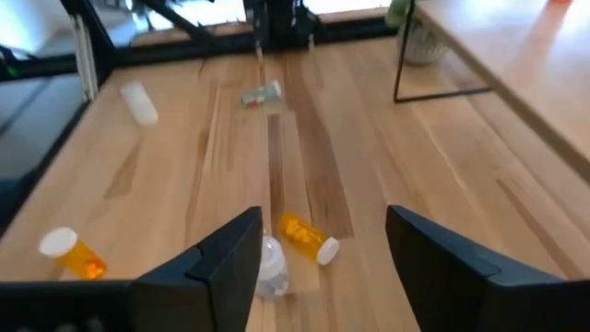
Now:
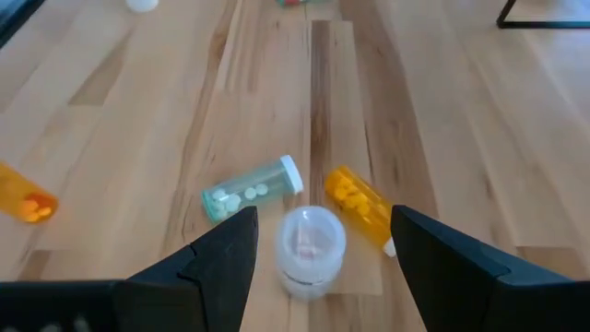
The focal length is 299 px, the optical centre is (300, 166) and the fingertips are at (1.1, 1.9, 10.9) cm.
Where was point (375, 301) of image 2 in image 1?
[316, 296]
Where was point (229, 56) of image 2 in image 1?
[211, 147]
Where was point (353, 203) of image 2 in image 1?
[299, 236]
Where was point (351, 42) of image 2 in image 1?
[295, 126]
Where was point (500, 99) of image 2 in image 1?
[395, 153]
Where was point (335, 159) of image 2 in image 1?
[286, 208]
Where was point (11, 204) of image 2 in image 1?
[79, 266]
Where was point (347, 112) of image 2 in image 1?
[293, 175]
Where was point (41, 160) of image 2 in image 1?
[90, 237]
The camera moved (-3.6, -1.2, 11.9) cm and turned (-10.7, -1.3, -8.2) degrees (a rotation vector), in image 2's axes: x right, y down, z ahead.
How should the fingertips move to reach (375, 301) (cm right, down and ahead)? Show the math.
In image 1: (316, 296)
Lens distortion: small
Without the rotation = (316, 296) rotated by (10.7, 1.3, 8.2) degrees = (308, 236)
Shift in x = 308 − 375 = -67 px
Pixels from centre = 308 − 300 = 8 px
Depth = (focal length × move right − pixels from centre × move ahead) ÷ shift = (299 × (-3.6) − 8 × 11.9) ÷ (-67) = (-1076.4 − 95.2) ÷ (-67) = -1171.6 ÷ (-67) = 17.5 cm
Right of the camera = (x − centre x) × depth ÷ focal length = (375 − 300) × 17.5 ÷ 299 = 4.4 cm
Down from the camera = (y − centre y) × depth ÷ focal length = (301 − 166) × 17.5 ÷ 299 = 7.9 cm
Offset = (right, down, depth) − fingertips = (4.4, 7.9, 17.5) − (1.1, 1.9, 10.9) = (3.3, 6.0, 6.6) cm
If I closed now, would that point be between the fingertips? no
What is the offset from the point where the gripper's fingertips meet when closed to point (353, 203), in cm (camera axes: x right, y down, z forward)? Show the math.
In image 1: (299, 236)
Lens distortion: small
Without the rotation = (299, 236) rotated by (10.7, 1.3, 8.2) degrees = (300, 179)
Shift in x = 300 − 353 = -53 px
Pixels from centre = 300 − 300 = 0 px
Depth = (focal length × move right − pixels from centre × move ahead) ÷ shift = (299 × (-3.6) − 0 × 11.9) ÷ (-53) = (-1076.4 − 0) ÷ (-53) = -1076.4 ÷ (-53) = 20.3 cm
Right of the camera = (x − centre x) × depth ÷ focal length = (353 − 300) × 20.3 ÷ 299 = 3.6 cm
Down from the camera = (y − centre y) × depth ÷ focal length = (203 − 166) × 20.3 ÷ 299 = 2.5 cm
Offset = (right, down, depth) − fingertips = (3.6, 2.5, 20.3) − (1.1, 1.9, 10.9) = (2.5, 0.6, 9.4) cm
If I closed now, would that point be between the fingertips? no
